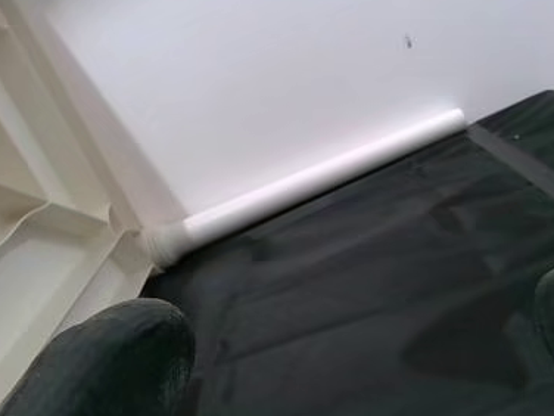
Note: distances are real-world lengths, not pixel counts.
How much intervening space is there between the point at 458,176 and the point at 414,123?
0.103 meters

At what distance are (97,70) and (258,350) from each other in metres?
0.387

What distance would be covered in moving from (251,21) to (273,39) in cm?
3.0

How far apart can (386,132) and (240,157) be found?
169 mm

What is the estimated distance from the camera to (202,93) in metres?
0.682

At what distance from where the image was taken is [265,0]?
0.645m

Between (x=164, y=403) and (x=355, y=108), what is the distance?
0.609 m

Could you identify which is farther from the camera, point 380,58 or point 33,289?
point 380,58

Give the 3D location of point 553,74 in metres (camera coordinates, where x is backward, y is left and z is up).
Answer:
(-0.645, -0.303, 0.146)

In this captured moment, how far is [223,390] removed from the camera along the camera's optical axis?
16.05 inches

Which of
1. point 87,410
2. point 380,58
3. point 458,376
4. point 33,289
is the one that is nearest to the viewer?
point 87,410

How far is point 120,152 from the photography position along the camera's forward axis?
0.704 metres

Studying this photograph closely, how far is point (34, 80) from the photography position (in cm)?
60.7

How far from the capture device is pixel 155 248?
679 mm

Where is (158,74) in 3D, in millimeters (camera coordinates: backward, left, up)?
(-678, 131, 146)

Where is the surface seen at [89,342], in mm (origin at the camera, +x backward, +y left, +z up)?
(-76, 24, -17)

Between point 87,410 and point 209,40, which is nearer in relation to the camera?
point 87,410

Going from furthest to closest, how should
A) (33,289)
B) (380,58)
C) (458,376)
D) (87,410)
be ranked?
1. (380,58)
2. (33,289)
3. (458,376)
4. (87,410)

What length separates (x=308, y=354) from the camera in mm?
411

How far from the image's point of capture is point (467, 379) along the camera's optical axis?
1.020ft

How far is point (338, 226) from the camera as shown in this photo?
0.616m

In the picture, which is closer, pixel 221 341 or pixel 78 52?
pixel 221 341

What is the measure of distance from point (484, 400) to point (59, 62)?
0.567 metres
